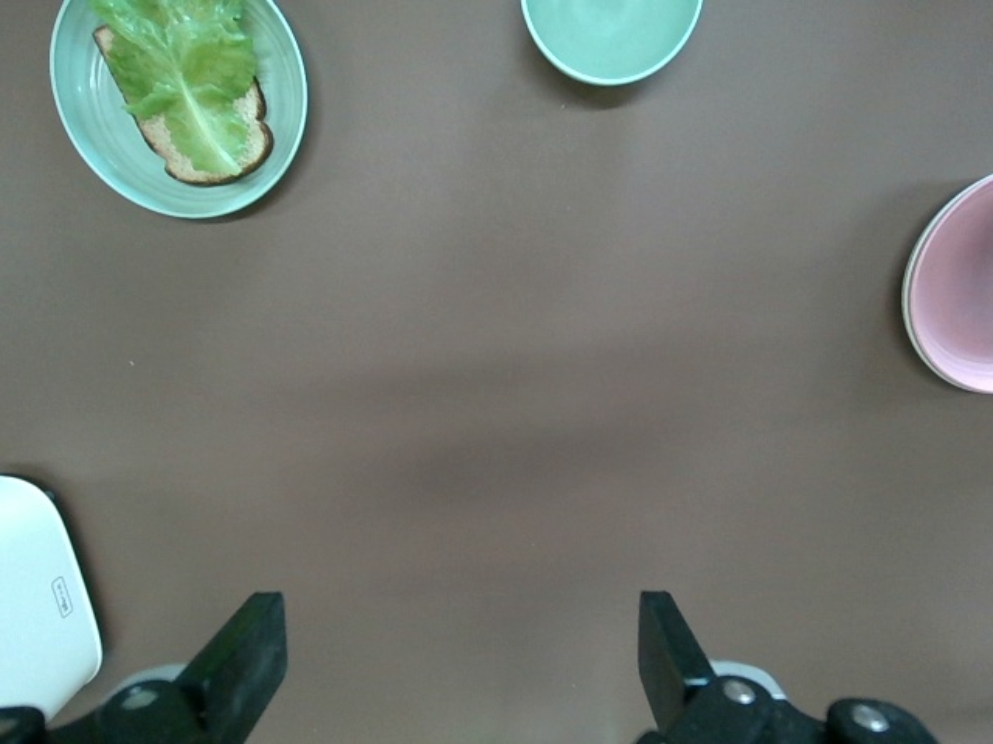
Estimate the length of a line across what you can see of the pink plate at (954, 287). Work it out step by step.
True size ~ 15.6 cm
Opposite edges: (947, 203), (947, 382)
Size in the image = 382 - 203 = 179 px
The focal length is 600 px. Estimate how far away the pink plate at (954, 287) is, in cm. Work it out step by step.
Distance from the camera = focal length * true size / size in the image = 600 * 15.6 / 179 = 52.3 cm
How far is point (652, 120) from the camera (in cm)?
50.3
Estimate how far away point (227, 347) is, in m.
0.54
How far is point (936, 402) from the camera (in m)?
0.56
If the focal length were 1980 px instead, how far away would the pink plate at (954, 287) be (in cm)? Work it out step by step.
Distance from the camera = focal length * true size / size in the image = 1980 * 15.6 / 179 = 172.6 cm
